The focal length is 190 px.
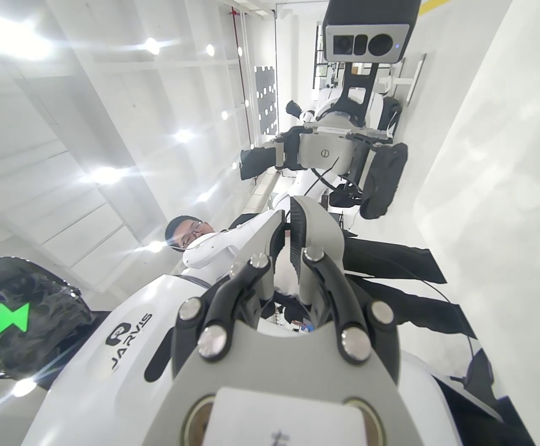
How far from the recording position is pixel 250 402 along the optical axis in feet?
0.15

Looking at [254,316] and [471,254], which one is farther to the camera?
[471,254]

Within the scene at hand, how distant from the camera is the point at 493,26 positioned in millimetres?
1157

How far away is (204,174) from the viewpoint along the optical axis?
15.918 feet

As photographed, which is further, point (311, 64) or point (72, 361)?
point (311, 64)

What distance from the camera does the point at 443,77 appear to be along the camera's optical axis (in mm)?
1650

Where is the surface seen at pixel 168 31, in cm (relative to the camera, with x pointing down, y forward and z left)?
(-357.1, 379.9, 237.3)

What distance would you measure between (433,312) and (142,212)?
4.67m

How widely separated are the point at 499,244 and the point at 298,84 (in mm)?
6387

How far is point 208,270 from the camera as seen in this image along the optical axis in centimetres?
48.1

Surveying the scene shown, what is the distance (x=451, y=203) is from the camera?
1.248 feet

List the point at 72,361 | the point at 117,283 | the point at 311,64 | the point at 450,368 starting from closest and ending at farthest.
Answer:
the point at 72,361 → the point at 450,368 → the point at 117,283 → the point at 311,64

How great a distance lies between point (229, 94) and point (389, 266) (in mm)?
5891

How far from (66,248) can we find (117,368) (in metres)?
4.21

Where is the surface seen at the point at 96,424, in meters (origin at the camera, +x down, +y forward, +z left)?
(0.266, 0.226, 0.235)

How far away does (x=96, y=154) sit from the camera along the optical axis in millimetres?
3210

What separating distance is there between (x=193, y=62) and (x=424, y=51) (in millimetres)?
4462

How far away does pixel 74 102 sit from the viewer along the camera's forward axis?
2850 mm

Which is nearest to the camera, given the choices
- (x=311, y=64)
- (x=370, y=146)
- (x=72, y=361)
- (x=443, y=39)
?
(x=370, y=146)

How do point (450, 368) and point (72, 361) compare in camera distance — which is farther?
point (450, 368)

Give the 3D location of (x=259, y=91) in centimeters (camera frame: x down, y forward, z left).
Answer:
(-370.8, 590.9, 85.3)

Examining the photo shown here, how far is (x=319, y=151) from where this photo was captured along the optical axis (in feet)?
0.65

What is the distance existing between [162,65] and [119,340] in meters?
5.06
